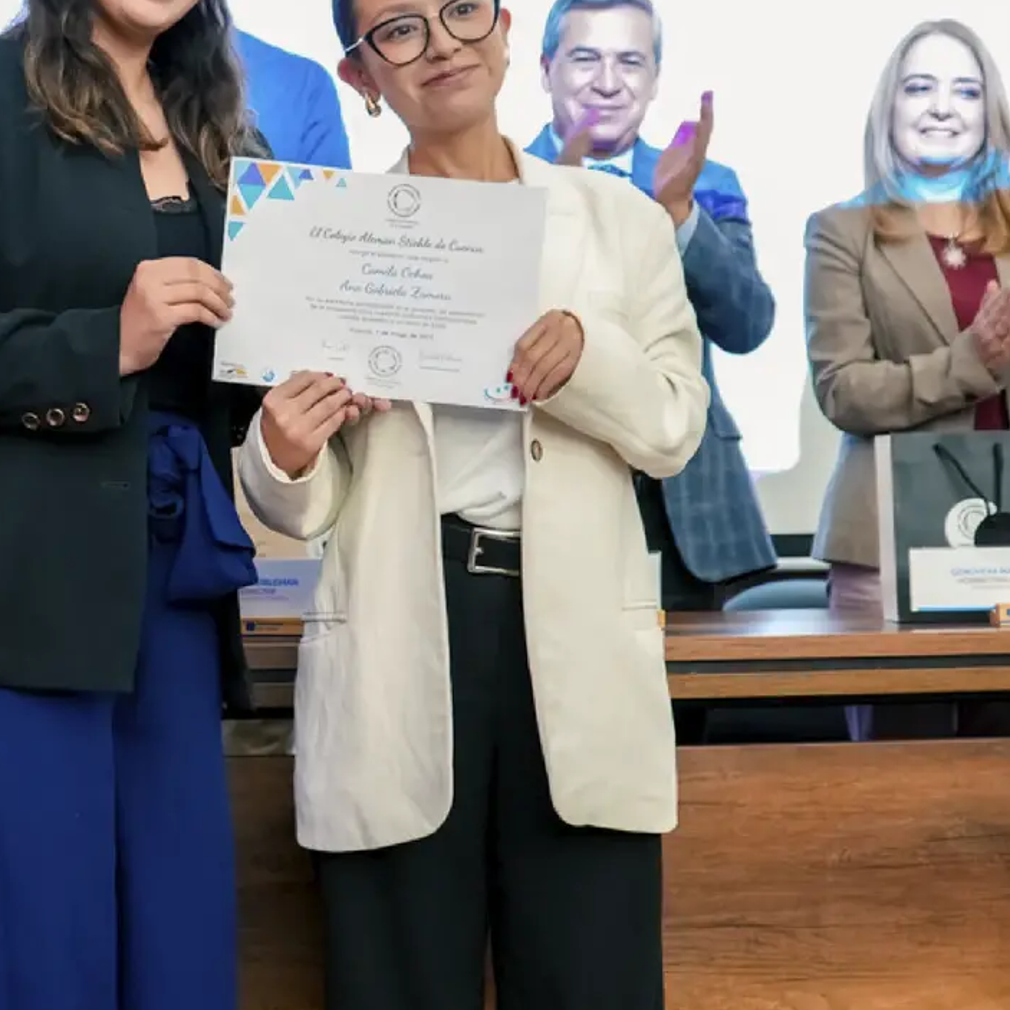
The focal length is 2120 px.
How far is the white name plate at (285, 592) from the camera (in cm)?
236.7
